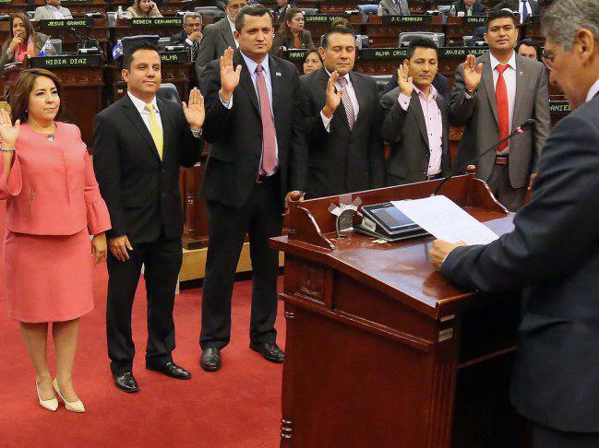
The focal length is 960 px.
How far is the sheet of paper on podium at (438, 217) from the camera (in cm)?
214.5
